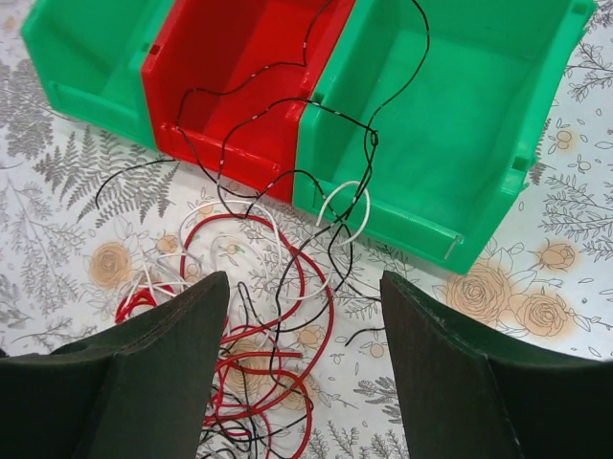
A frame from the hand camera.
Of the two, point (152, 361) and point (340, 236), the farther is point (340, 236).
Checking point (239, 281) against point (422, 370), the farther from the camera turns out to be point (239, 281).
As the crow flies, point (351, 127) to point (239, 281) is 14.2 centimetres.
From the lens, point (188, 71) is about 27.4 centimetres away.
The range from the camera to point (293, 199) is 25.3 centimetres.
